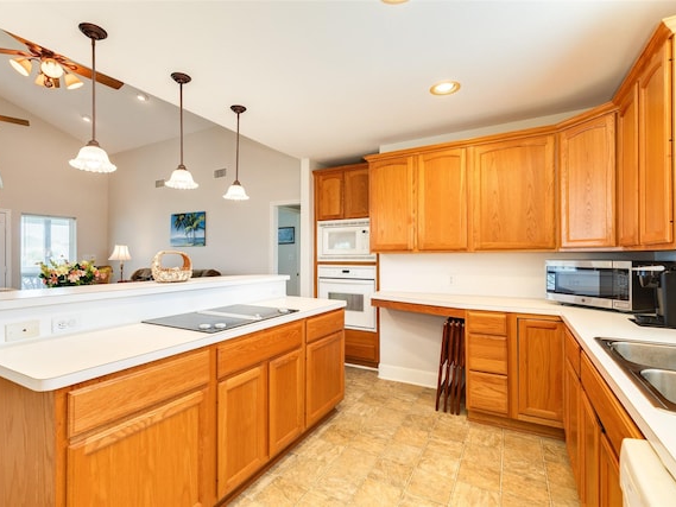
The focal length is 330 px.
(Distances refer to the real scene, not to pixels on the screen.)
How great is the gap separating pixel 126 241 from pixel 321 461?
671 cm

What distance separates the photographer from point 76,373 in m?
1.03

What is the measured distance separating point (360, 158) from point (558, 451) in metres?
3.35

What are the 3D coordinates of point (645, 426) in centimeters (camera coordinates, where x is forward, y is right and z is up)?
(85, 77, -44)

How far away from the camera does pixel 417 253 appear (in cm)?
321

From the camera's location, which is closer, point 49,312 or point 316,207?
point 49,312

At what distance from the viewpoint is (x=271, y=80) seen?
2.21m

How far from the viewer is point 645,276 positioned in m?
1.93

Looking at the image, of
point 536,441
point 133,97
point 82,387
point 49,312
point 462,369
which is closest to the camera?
point 82,387

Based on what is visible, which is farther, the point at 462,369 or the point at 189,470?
the point at 462,369

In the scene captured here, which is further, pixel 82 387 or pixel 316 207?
pixel 316 207

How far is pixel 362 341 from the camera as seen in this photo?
3796 millimetres

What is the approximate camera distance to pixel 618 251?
250 cm

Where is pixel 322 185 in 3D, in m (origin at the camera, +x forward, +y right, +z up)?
(4.03, -0.20, 0.84)

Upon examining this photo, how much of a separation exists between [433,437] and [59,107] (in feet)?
25.2

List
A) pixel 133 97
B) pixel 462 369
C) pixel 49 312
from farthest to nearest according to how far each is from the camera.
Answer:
pixel 133 97 → pixel 462 369 → pixel 49 312

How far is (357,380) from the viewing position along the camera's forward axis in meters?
3.47

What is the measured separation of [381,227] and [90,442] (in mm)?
2732

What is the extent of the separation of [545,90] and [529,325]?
67.0 inches

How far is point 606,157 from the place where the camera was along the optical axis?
87.8 inches

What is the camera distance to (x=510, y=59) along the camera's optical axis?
2.03 meters

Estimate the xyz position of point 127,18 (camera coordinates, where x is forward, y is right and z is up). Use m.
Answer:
(1.60, -1.06, 1.18)

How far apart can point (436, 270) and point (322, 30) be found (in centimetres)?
239
